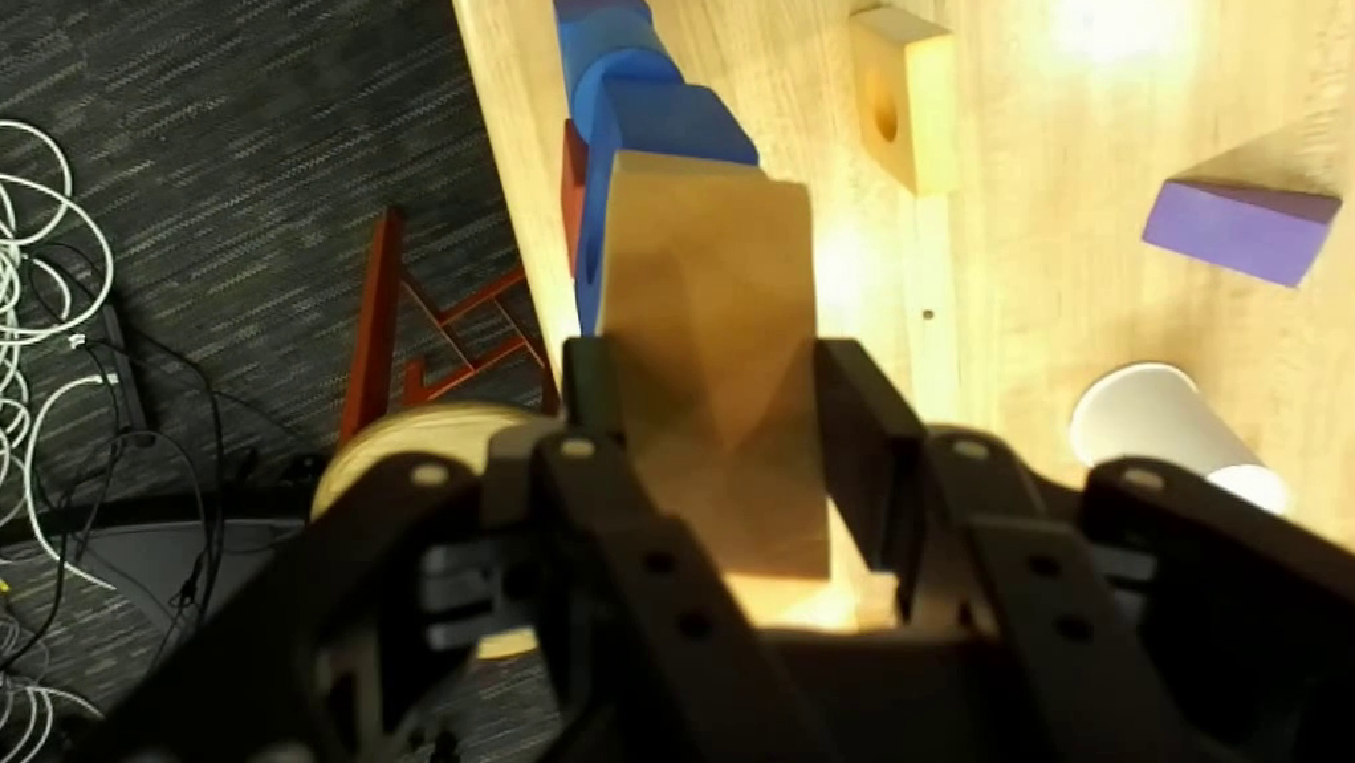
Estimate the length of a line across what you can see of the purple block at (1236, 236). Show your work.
Physical size ≈ 4.5 cm
Opposite edges: (1227, 267), (1251, 187)
Apparent size = √((1251 - 1227)² + (267 - 187)²) = 84 px
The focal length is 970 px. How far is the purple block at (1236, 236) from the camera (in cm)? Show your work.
Distance from the camera = focal length · physical size / apparent size = 970 · 4.5 / 84 = 52.0 cm
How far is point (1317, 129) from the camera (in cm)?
52.9
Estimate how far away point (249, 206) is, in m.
1.528
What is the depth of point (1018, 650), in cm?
8.4
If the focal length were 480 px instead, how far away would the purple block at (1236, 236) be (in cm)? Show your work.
Distance from the camera = focal length · physical size / apparent size = 480 · 4.5 / 84 = 25.7 cm
